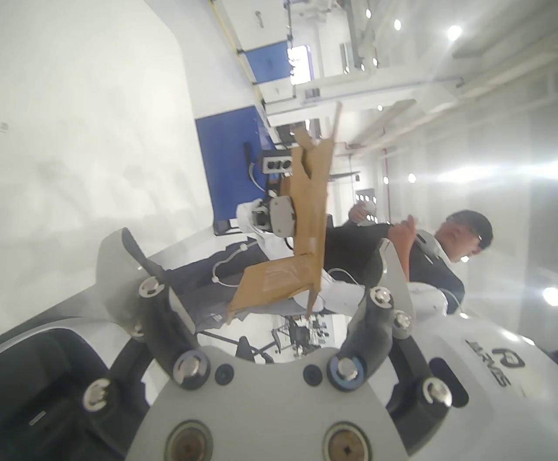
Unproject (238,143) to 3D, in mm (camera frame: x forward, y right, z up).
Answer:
(780, -123, 324)

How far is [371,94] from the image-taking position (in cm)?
529.4

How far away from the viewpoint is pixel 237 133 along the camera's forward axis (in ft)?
2.545

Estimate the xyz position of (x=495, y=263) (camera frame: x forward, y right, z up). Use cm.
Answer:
(370.6, 429.0, -64.0)

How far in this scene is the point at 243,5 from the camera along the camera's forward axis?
3.025 metres

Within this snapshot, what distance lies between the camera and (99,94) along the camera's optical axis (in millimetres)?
332

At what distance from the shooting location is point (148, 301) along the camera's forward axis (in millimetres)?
76

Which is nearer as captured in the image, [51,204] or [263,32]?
[51,204]

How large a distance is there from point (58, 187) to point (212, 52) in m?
3.705

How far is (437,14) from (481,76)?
1.734 meters

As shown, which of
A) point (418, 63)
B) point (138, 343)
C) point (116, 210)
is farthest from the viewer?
point (418, 63)

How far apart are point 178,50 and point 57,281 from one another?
2.365 feet

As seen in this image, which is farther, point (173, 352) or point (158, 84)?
point (158, 84)

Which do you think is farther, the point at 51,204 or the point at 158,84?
the point at 158,84

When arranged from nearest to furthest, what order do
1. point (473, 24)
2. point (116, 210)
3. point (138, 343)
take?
point (138, 343) < point (116, 210) < point (473, 24)

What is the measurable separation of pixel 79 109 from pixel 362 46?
23.886 feet

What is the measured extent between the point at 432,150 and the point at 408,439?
24.880 ft

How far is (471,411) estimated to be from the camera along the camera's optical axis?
0.669ft

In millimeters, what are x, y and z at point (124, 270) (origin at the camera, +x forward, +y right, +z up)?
(83, -60, -16)

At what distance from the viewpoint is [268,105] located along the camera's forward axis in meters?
6.020

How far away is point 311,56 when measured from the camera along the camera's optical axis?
5.727 m

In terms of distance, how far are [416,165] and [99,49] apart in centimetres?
769.8

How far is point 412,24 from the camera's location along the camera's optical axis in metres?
4.203
